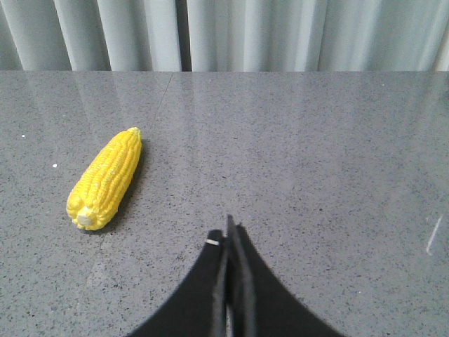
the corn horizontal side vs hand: left
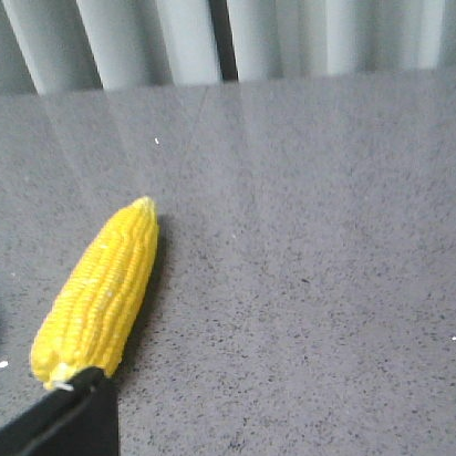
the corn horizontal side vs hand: left
